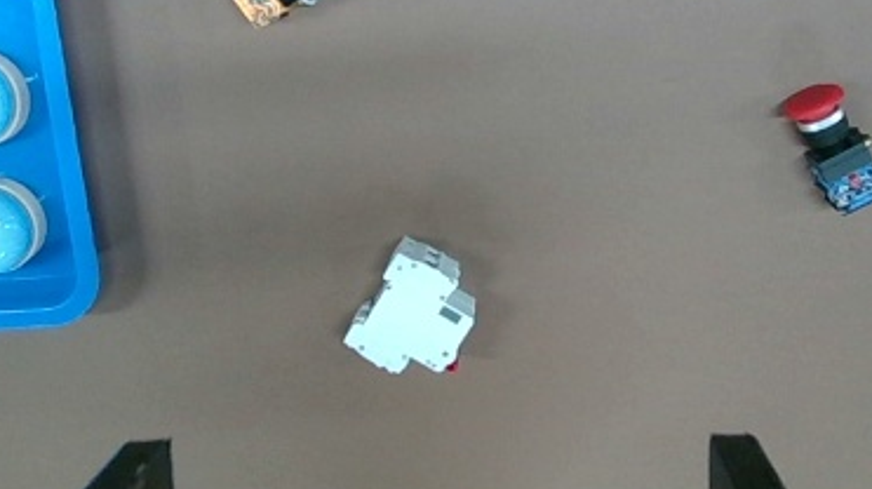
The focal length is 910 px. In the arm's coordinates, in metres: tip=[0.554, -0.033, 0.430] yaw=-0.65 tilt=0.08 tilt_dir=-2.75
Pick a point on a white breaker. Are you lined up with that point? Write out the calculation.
White breaker: at (407, 309)
Spot straight below the gripper: (505, 91)
Error right in the image ≈ -0.064 m
Error up in the image ≈ -0.136 m
Image right, in the arm's axes = (cos(yaw), sin(yaw)) = (cos(-0.65), sin(-0.65)) = (0.796, -0.605)
Image up, in the arm's axes = (-sin(yaw), cos(yaw)) = (0.605, 0.796)
Move = error right · image right + error up · image up = -0.064 · (0.796, -0.605) + (-0.136) · (0.605, 0.796) = (-0.133, -0.070) m
New position = tip + move = (0.554, -0.033) + (-0.133, -0.070) = (0.421, -0.103) m
Distance to move = √((-0.133)² + (-0.070)²) = 0.150 m
Lined up (within 0.02 m)? 0.150 ≥ 0.02, so no
